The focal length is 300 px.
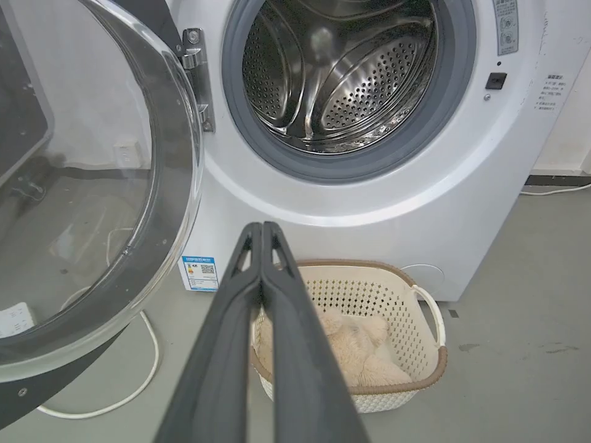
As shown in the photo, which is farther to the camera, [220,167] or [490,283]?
[490,283]

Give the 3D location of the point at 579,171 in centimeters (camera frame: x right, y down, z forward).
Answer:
(99.7, -17.4, 109.3)

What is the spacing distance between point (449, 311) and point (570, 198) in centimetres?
74.6

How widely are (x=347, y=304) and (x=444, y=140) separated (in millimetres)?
360

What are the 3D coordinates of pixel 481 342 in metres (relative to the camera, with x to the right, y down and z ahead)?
(0.383, 0.250, 0.650)

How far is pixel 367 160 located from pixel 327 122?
35.3cm

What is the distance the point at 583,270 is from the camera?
31.94 inches

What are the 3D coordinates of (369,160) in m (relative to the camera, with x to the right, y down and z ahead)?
(0.118, -0.099, 0.500)

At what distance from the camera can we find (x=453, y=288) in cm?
66.2

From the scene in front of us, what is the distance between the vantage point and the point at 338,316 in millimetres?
504

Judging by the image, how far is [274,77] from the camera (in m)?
0.743

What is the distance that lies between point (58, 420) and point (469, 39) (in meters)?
0.870

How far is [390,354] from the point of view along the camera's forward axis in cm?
59.8

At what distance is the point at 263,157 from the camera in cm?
49.5

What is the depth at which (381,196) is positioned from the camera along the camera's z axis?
534mm

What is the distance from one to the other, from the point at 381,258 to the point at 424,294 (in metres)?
0.104

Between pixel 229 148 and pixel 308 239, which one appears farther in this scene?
pixel 308 239

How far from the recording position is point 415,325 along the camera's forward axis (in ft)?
1.785

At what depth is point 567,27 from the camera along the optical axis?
0.361m

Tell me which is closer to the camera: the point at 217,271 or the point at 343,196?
the point at 343,196

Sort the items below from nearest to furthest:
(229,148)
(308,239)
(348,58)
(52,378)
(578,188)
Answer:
(52,378) → (229,148) → (308,239) → (348,58) → (578,188)

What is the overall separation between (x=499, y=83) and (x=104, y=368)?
0.823 m

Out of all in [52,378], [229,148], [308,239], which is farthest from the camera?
[308,239]
